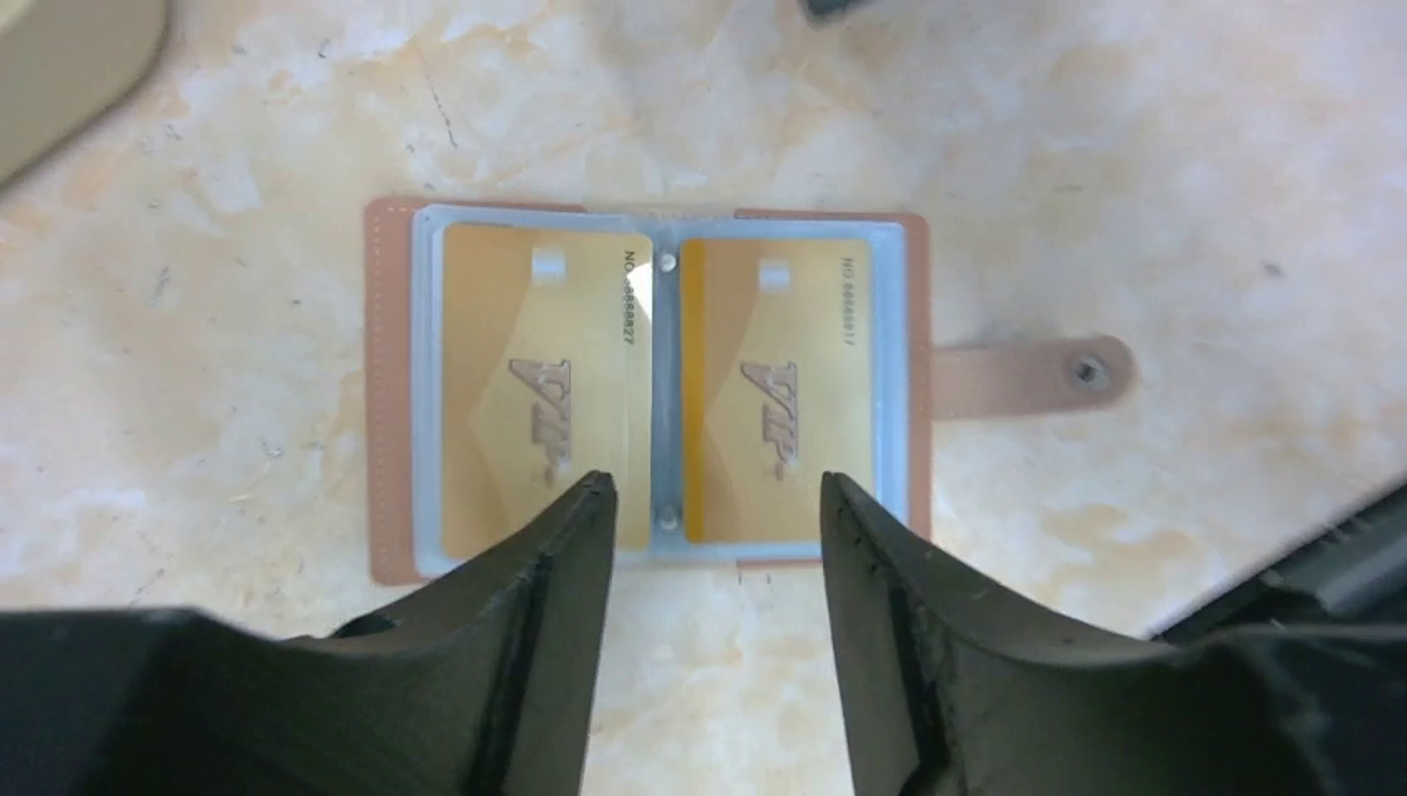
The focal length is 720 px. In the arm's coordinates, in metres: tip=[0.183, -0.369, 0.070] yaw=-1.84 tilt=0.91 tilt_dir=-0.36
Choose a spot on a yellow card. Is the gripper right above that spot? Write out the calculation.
Yellow card: at (774, 294)
Where the gripper would land: (694, 474)
Error right in the image ≈ 0.022 m
Error up in the image ≈ 0.050 m
Image right, in the arm's axes = (cos(yaw), sin(yaw)) = (cos(-1.84), sin(-1.84)) = (-0.266, -0.964)
Image up, in the arm's axes = (-sin(yaw), cos(yaw)) = (0.964, -0.266)
Move = error right × image right + error up × image up = 0.022 × (-0.266, -0.964) + 0.050 × (0.964, -0.266) = (0.042, -0.035) m
Target = tip + move = (0.183, -0.369) + (0.042, -0.035) = (0.225, -0.404) m
Length of the move = √(0.042² + (-0.035)²) = 0.055 m
Lined up (within 0.02 m)? 0.055 ≥ 0.02, so no
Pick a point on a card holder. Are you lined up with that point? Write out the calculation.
Card holder: at (691, 352)
Where the gripper would land: (694, 474)
Error right in the image ≈ -0.001 m
Error up in the image ≈ 0.033 m
Image right, in the arm's axes = (cos(yaw), sin(yaw)) = (cos(-1.84), sin(-1.84)) = (-0.266, -0.964)
Image up, in the arm's axes = (-sin(yaw), cos(yaw)) = (0.964, -0.266)
Move = error right × image right + error up × image up = -0.001 × (-0.266, -0.964) + 0.033 × (0.964, -0.266) = (0.032, -0.008) m
Target = tip + move = (0.183, -0.369) + (0.032, -0.008) = (0.215, -0.377) m
Length of the move = √(0.032² + (-0.008)²) = 0.033 m
Lined up (within 0.02 m)? 0.033 ≥ 0.02, so no
